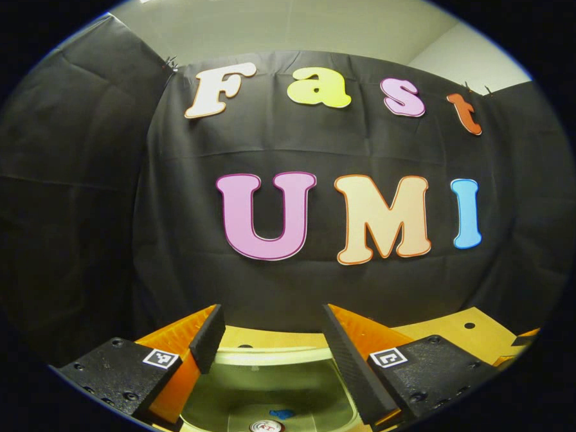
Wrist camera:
<question>What's the distance from my viewpoint to the point at (314, 286)?</question>
<answer>612 millimetres</answer>
<question>Find the depth of the point at (167, 245).</question>
<answer>644 millimetres</answer>
<question>Give me the range from the camera to the point at (180, 218).</question>
<answer>630 millimetres</answer>
<question>Check: the point at (411, 228) nearer than 300 millimetres to camera? True or false?</question>
<answer>false</answer>
<question>Where along the depth axis is the point at (341, 180), counting from the camera?</question>
<answer>583 millimetres</answer>
<question>Say the depth of the point at (278, 246).</question>
<answer>606 millimetres</answer>
<question>Camera-to-point at (246, 139) range?</question>
<answer>601 millimetres</answer>
